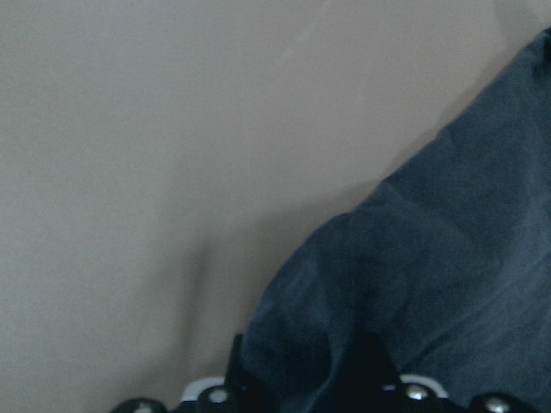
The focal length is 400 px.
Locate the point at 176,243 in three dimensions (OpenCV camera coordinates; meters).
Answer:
(-0.037, 0.014, 0.153)

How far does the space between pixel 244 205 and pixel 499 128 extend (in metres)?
0.151

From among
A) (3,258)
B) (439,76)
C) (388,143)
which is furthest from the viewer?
(439,76)

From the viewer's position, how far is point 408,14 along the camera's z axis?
0.728 feet

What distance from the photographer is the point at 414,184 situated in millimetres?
196

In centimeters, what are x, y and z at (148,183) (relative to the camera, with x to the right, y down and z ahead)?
(-4.6, -0.8, 14.7)

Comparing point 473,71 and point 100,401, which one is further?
point 473,71

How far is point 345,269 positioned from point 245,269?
0.137ft

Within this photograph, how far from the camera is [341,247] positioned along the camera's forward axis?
0.173 m

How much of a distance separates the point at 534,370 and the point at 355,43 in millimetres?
189

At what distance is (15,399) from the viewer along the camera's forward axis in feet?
0.431

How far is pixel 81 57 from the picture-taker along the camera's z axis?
0.147 m

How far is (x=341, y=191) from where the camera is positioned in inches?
7.14

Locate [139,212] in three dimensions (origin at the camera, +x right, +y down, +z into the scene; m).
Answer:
(-0.049, 0.002, 0.147)

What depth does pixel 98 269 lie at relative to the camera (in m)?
0.143

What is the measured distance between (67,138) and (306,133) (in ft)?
0.310

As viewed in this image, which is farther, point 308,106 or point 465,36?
point 465,36

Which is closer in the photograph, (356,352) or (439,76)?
(356,352)

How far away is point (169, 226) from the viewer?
15.1 cm

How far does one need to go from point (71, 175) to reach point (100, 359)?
65 mm

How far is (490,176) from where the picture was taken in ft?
0.673

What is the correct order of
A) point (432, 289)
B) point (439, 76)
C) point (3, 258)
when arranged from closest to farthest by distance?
1. point (3, 258)
2. point (432, 289)
3. point (439, 76)

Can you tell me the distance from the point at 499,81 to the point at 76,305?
241mm
